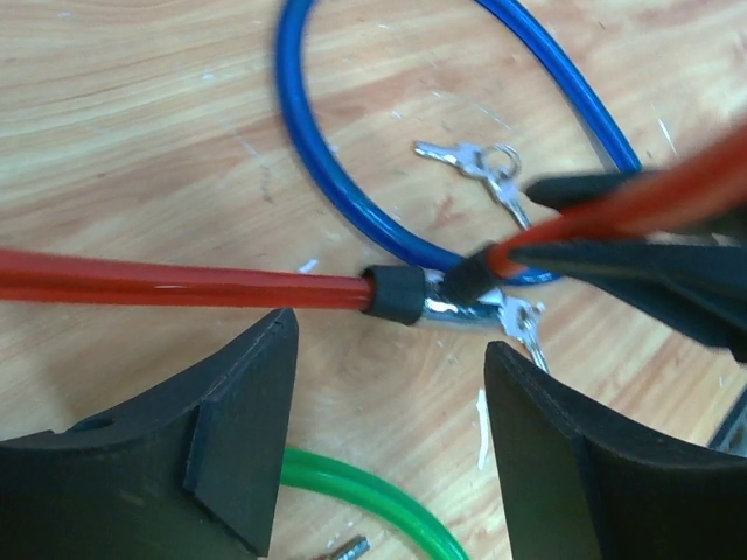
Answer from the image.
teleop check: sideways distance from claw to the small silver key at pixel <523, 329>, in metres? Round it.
Should be 0.06 m right.

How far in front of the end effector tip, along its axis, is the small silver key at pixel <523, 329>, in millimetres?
The small silver key at pixel <523, 329> is 63 mm ahead.

